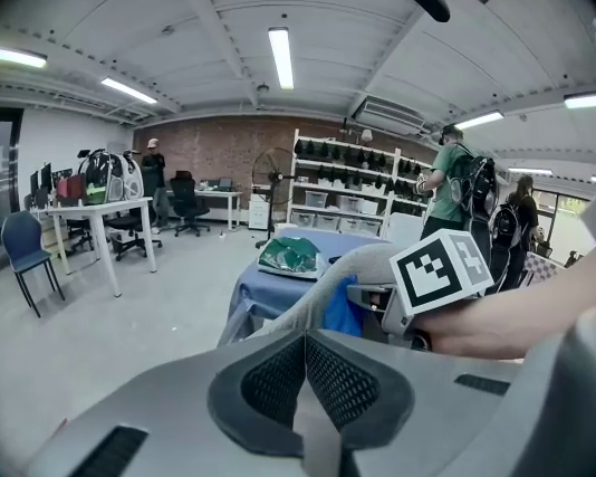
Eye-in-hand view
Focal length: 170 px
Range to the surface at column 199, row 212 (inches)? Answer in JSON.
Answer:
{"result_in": 111.1}
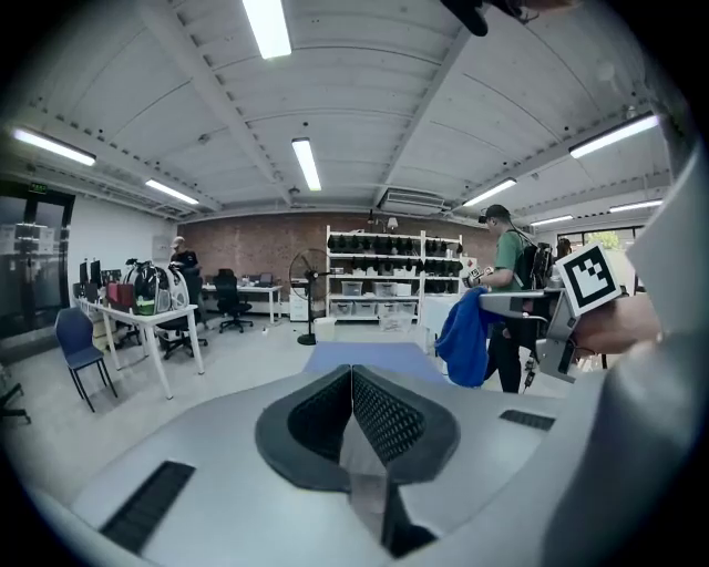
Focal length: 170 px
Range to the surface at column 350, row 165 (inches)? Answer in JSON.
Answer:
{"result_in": 99.9}
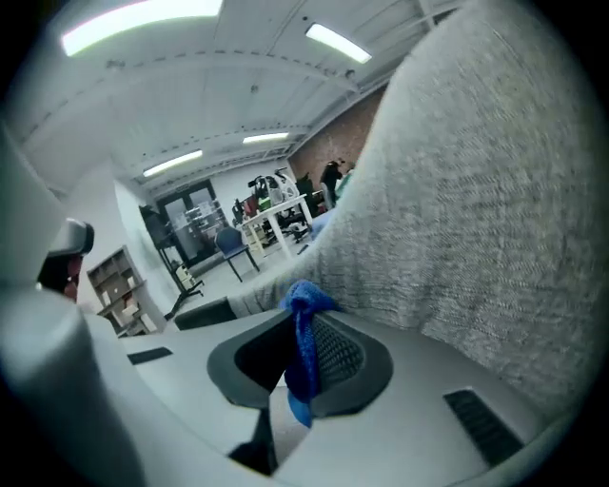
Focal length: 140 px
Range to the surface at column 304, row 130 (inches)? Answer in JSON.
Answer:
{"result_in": 156.5}
